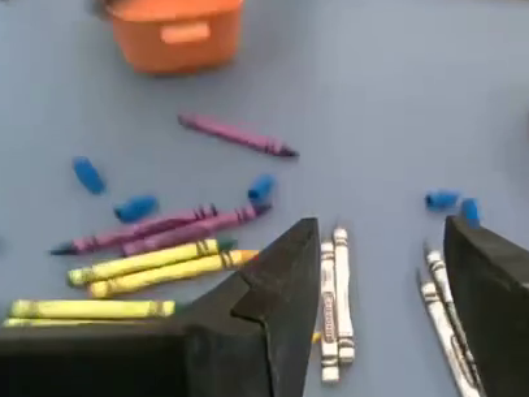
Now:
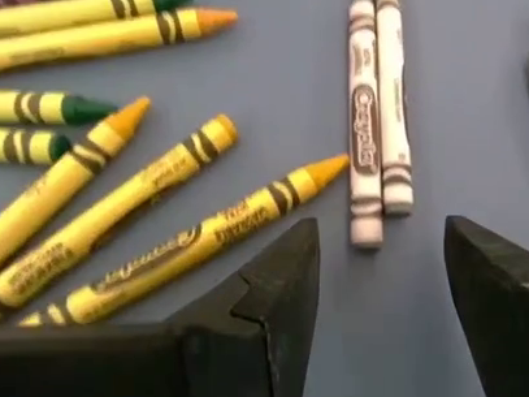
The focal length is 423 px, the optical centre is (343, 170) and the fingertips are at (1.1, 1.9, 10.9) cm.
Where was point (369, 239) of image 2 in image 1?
[332, 378]
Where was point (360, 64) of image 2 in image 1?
[326, 279]
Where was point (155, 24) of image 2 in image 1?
[218, 258]
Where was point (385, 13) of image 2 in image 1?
[339, 249]
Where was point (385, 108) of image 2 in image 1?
[339, 303]
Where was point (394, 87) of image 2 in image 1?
[344, 291]
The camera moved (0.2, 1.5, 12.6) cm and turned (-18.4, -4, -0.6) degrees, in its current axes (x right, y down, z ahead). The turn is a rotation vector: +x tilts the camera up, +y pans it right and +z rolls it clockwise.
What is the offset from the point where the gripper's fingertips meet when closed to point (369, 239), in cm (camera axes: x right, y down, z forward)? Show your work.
Match in image 1: (332, 378)
Lens distortion: small, but the shift is too small to rely on once the turn is undone
Depth ≈ 11.2 cm
Right of the camera = (x - centre x) · depth / focal length = (369 - 343) · 11.2 / 423 = 0.7 cm
Down from the camera = (y - centre y) · depth / focal length = (239 - 170) · 11.2 / 423 = 1.8 cm
Offset = (right, down, depth) - fingertips = (0.7, 1.8, 11.2) - (1.1, 1.9, 10.9) = (-0.4, -0.1, 0.3) cm
Is that point where the fingertips would close? yes
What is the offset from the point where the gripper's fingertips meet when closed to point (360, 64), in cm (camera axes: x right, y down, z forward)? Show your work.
Match in image 1: (326, 279)
Lens distortion: small
Without the rotation = (326, 279) rotated by (18.4, 4, 0.6) degrees = (355, 141)
Shift in y = 141 - 64 = 77 px
Pixels from centre = 141 - 170 = -29 px
Depth = (focal length · move down - pixels from centre · move ahead) / shift = (423 · 1.5 - (-29) · 12.6) / 77 = (634.5 - (-365.4)) / 77 = 999.9 / 77 = 13.0 cm
Right of the camera = (x - centre x) · depth / focal length = (360 - 343) · 13.0 / 423 = 0.5 cm
Down from the camera = (y - centre y) · depth / focal length = (64 - 170) · 13.0 / 423 = -3.3 cm
Offset = (right, down, depth) - fingertips = (0.5, -3.3, 13.0) - (1.1, 1.9, 10.9) = (-0.6, -5.2, 2.1) cm
Is that point where the fingertips would close? no
